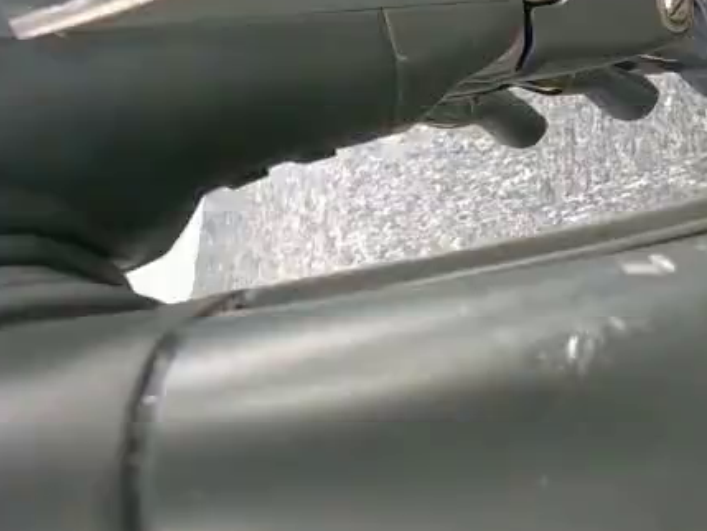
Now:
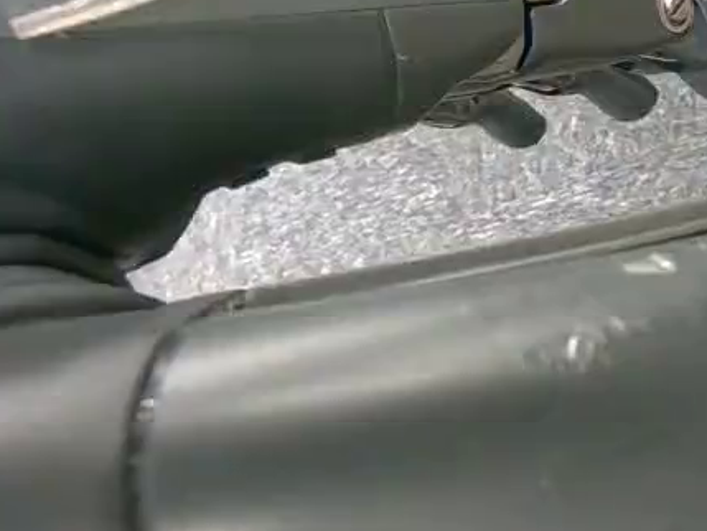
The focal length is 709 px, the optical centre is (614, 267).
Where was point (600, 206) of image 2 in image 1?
[695, 189]
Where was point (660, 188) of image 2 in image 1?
out of view
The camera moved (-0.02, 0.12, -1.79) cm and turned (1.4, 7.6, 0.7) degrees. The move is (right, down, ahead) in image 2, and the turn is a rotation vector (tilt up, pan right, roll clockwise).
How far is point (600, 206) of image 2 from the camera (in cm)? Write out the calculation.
Same point in image 1: (695, 189)
Lens distortion: small
Corrected for the turn = (695, 189) rotated by (-1.4, -7.6, -0.7) degrees = (600, 207)
Disparity in y = 207 − 206 = 1 px, too small to triangulate
Estimated depth ≈ 81.7 cm
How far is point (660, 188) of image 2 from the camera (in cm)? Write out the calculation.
Same point in image 1: out of view, so can't triangulate
Estimated depth ≈ 78.8 cm
